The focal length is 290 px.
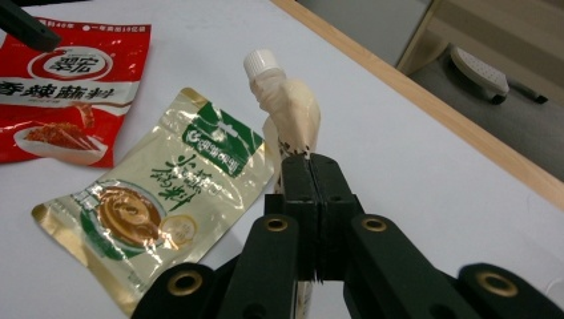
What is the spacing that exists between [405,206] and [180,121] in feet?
0.803

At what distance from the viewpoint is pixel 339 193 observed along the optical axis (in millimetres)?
81

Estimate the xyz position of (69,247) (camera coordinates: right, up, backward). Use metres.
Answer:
(-0.156, -0.066, -0.211)

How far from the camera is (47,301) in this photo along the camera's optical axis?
192mm

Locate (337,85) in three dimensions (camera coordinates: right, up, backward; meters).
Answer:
(0.079, 0.103, -0.407)

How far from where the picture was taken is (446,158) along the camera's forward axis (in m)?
0.352

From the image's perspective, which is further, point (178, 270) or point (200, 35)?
point (200, 35)

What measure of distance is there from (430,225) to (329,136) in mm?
142

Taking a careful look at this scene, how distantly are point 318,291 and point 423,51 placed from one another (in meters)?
1.623

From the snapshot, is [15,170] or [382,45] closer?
[15,170]

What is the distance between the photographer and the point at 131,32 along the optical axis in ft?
1.218

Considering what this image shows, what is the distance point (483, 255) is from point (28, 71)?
511mm

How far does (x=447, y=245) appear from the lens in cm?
27.7

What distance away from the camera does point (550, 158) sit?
137.3 cm

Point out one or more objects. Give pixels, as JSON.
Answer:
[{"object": "spouted pouch", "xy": [286, 113]}]

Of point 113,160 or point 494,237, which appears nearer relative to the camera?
point 113,160

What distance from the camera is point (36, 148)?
25.1 cm

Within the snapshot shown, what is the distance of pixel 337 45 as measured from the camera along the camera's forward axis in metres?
0.513
